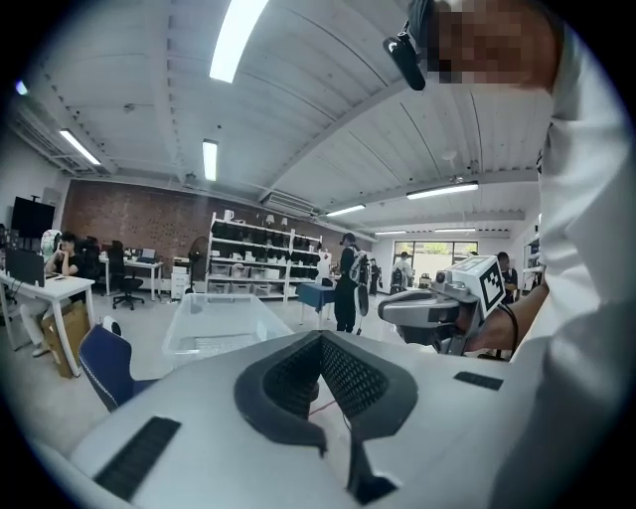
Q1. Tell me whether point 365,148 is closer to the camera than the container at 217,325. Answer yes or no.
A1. no

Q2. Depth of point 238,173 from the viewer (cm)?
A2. About 281.0 cm from the camera.

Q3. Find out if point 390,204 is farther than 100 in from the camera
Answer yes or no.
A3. yes

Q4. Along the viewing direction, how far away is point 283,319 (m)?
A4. It's 2.799 m away.

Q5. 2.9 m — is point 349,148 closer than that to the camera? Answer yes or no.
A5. yes

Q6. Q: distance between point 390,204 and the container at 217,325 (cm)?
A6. Looks like 416.5 cm.

